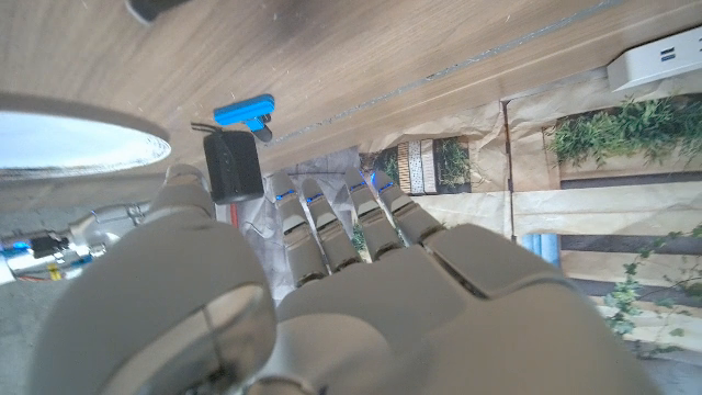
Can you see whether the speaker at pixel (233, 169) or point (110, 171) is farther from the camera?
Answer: point (110, 171)
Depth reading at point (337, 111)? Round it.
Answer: 0.39m
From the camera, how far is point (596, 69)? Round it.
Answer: 0.44m
